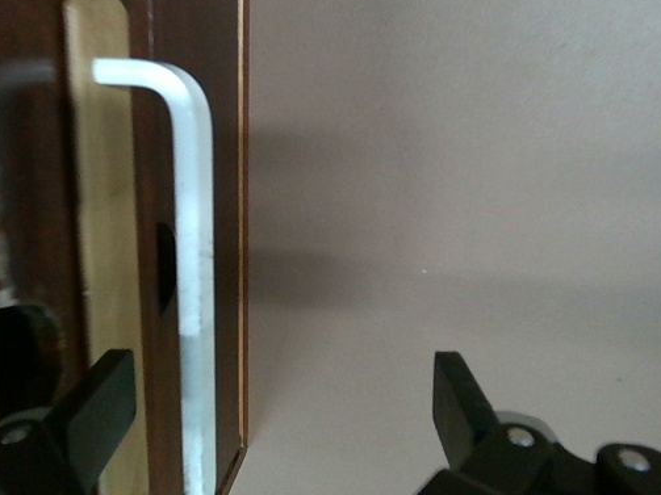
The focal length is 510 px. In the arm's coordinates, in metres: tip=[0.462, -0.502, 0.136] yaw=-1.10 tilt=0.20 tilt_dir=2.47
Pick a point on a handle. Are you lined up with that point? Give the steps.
Handle: pixel (178, 88)
Where the gripper would land: (343, 246)
Offset right in the picture ≈ -0.025 m
Offset up in the picture ≈ 0.092 m
Picture right, in the arm's axes = (cos(yaw), sin(yaw)) = (cos(-1.10), sin(-1.10)) = (0.454, -0.891)
Picture up, in the arm's axes = (-sin(yaw), cos(yaw)) = (0.891, 0.454)
Move = offset right × picture right + offset up × picture up = -0.025 × (0.454, -0.891) + 0.092 × (0.891, 0.454) = (0.071, 0.064) m
Goal = tip + move = (0.462, -0.502) + (0.071, 0.064) = (0.533, -0.438) m
Length of the move = √(0.071² + 0.064²) = 0.096 m
Lined up (within 0.02 m)? 0.096 ≥ 0.02, so no
